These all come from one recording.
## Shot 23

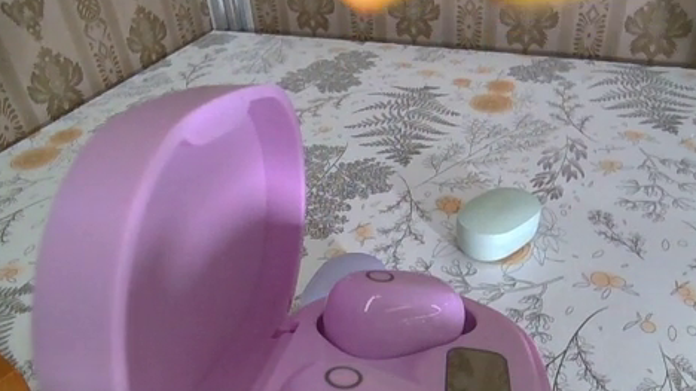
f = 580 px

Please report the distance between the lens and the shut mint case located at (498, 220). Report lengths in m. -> Approx. 0.354 m.
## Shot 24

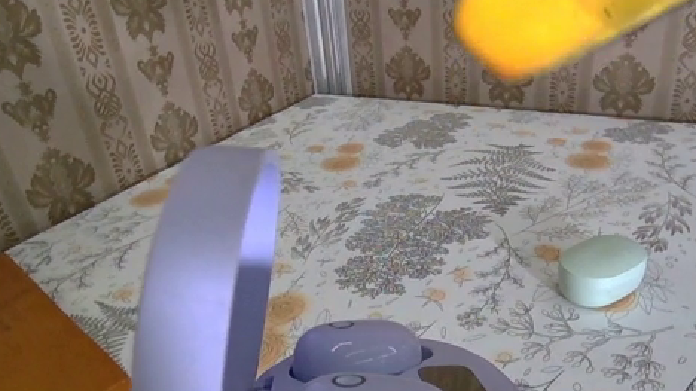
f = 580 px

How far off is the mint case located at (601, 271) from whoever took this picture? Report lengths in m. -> Approx. 0.342 m.
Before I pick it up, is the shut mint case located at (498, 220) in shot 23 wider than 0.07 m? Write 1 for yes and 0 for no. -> 0
